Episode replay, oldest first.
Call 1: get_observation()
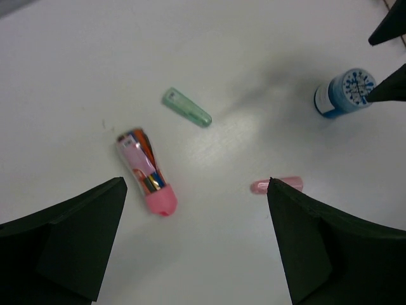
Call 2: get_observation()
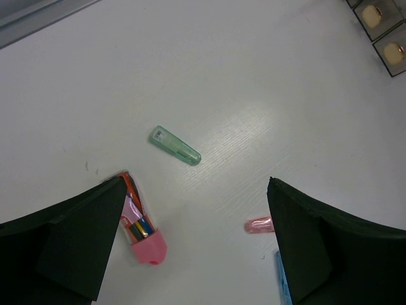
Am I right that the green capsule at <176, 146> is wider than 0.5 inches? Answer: yes
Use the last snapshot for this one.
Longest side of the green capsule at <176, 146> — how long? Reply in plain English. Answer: 3 inches, roughly.
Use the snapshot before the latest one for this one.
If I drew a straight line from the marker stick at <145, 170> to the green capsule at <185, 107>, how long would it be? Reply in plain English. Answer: The distance is about 5 inches.
